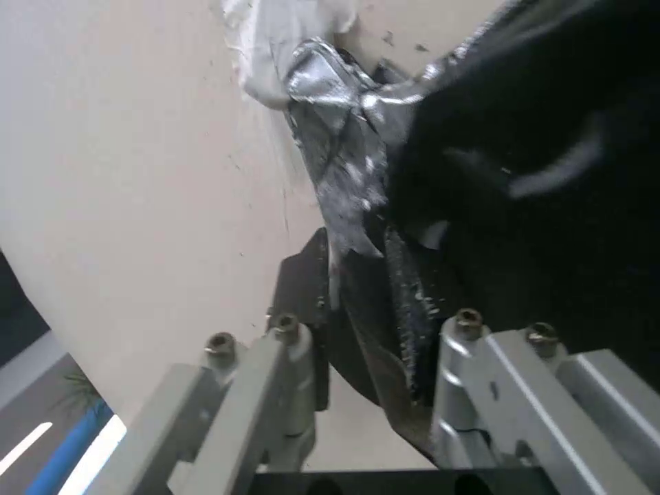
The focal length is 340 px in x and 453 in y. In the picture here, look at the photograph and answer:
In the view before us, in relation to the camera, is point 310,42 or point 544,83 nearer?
point 544,83

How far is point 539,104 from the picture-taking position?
0.114m

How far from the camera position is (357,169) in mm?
163

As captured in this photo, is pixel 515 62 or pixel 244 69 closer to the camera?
pixel 515 62

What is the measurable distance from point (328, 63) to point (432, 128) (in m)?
0.060

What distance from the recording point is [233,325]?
1.268ft

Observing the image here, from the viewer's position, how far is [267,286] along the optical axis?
0.313 meters

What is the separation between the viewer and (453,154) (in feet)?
0.446

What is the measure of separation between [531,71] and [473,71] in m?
0.019

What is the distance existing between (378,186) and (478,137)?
4.3cm

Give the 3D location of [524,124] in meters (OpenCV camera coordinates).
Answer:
(0.070, -0.033, 0.119)

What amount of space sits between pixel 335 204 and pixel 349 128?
30 mm

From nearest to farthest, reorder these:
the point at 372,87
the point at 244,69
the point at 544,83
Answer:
the point at 544,83 → the point at 372,87 → the point at 244,69

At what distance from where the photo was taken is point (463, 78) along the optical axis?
124mm

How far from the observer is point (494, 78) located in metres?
0.118

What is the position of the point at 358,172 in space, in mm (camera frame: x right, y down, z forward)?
(14, -27, 163)

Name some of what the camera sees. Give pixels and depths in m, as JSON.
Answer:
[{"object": "metal clip", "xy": [330, 89], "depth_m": 0.161}]

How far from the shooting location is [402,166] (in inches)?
5.69
